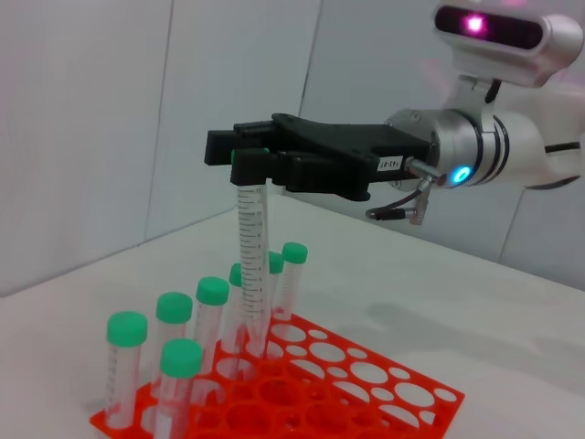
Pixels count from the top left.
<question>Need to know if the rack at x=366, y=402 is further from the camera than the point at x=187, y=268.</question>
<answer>no</answer>
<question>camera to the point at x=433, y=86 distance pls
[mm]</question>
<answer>roughly 915mm</answer>
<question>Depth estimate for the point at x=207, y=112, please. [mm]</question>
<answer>roughly 731mm</answer>
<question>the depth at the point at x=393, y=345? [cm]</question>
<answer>roughly 58.2cm</answer>
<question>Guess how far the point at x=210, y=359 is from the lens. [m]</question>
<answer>roughly 0.377m</answer>
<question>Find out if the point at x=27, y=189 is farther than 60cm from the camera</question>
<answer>no</answer>
